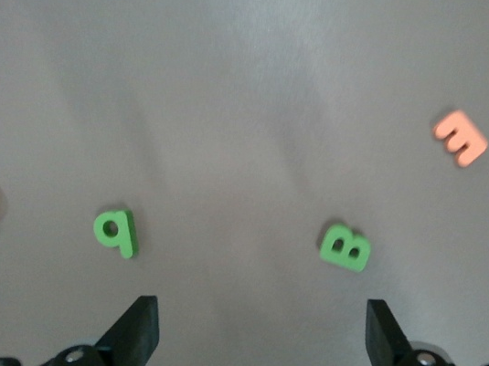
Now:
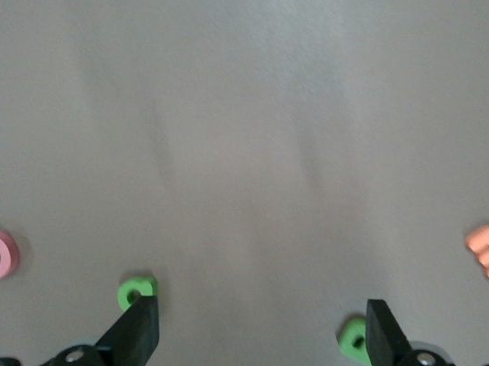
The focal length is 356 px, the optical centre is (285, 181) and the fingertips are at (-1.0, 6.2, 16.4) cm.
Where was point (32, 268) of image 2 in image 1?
[7, 216]
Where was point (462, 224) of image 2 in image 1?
[429, 115]
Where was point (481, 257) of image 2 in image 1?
[449, 144]
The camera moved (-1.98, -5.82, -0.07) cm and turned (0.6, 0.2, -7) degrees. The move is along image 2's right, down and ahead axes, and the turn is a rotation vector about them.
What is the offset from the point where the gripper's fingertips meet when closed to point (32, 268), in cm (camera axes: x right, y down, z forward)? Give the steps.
Same point in image 1: (7, 216)
Lens distortion: small
With the camera's turn undone = (7, 216) rotated by (-0.6, -0.2, 7) degrees = (2, 186)
Shift in y = 186 - 268 = -82 px
Pixels from centre = 186 - 181 = 5 px
Depth = (focal length * move down - pixels from centre * move ahead) / shift = (356 * (-5.82) - 5 * (-0.07)) / (-82) = (-2071.92 - (-0.35)) / (-82) = -2071.57 / (-82) = 25.3 cm
Right of the camera: about -18.3 cm
Down from the camera: about 6.2 cm
From the fingertips = (right, down, depth) - fingertips = (-18.3, 6.2, 25.3) - (-1.0, 6.2, 16.4) = (-17.3, 0.0, 8.9) cm
Between the fingers? no
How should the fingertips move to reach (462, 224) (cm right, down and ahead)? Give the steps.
Same point in image 1: (429, 115)
Lens distortion: small
With the camera's turn undone = (429, 115) rotated by (-0.6, -0.2, 7) degrees = (434, 137)
Shift in y = 137 - 224 = -87 px
Pixels from centre = 137 - 181 = -44 px
Depth = (focal length * move down - pixels from centre * move ahead) / shift = (356 * (-5.82) - (-44) * (-0.07)) / (-87) = (-2071.92 - 3.08) / (-87) = -2075 / (-87) = 23.9 cm
Right of the camera: about 12.1 cm
Down from the camera: about 2.9 cm
From the fingertips = (right, down, depth) - fingertips = (12.1, 2.9, 23.9) - (-1.0, 6.2, 16.4) = (13.1, -3.3, 7.5) cm
Between the fingers? no
